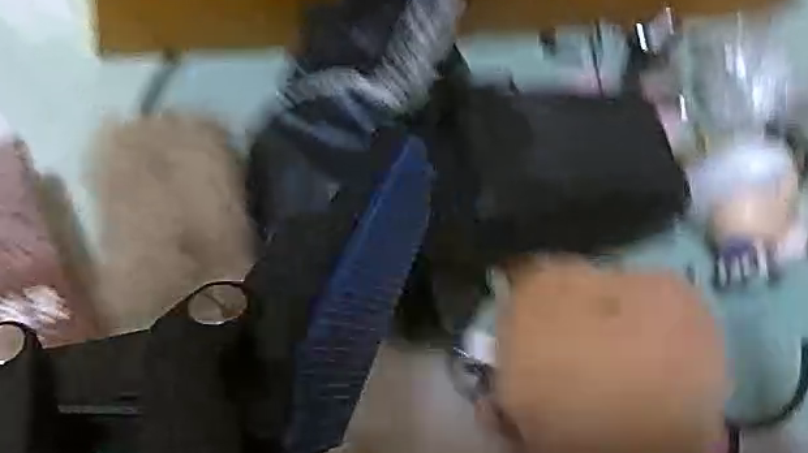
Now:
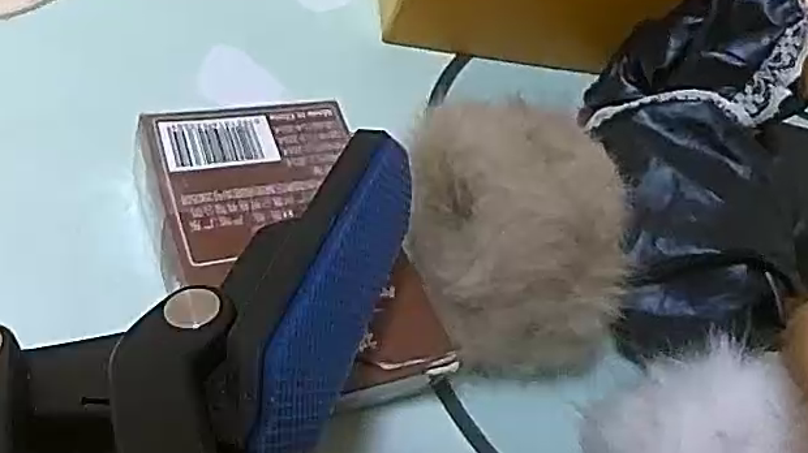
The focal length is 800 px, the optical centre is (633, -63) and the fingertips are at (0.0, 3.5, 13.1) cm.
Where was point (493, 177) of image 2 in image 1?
[109, 199]
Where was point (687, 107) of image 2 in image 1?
[322, 95]
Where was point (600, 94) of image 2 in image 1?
[284, 81]
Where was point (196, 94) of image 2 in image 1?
out of view
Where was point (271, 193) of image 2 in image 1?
out of view
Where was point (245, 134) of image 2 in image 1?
out of view
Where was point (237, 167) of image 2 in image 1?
out of view
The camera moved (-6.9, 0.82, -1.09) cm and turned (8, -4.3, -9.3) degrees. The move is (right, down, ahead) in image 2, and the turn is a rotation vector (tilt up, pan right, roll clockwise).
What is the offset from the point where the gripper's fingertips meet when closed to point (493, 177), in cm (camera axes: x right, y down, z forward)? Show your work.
Match in image 1: (109, 199)
Lens distortion: too large to triangulate
Depth by eye ≈ 12.5 cm
Right of the camera ≈ -2.3 cm
Down from the camera ≈ 3.9 cm
Offset = (right, down, depth) − fingertips = (-2.3, 3.9, 12.5) − (0.0, 3.5, 13.1) = (-2.3, 0.4, -0.6) cm
Would closing now pinch that exact spot? maybe
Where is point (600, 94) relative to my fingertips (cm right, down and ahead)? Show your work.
Match in image 1: (284, 81)
Lens distortion: too large to triangulate
Depth by eye ≈ 18.7 cm
Right of the camera = (x − centre x) × depth / focal length = (600 − 633) × 18.7 / 800 = -0.8 cm
Down from the camera = (y − centre y) × depth / focal length = (94 − (-63)) × 18.7 / 800 = 3.7 cm
Offset = (right, down, depth) − fingertips = (-0.8, 3.7, 18.7) − (0.0, 3.5, 13.1) = (-0.8, 0.2, 5.6) cm
Would closing now pinch that exact spot? no
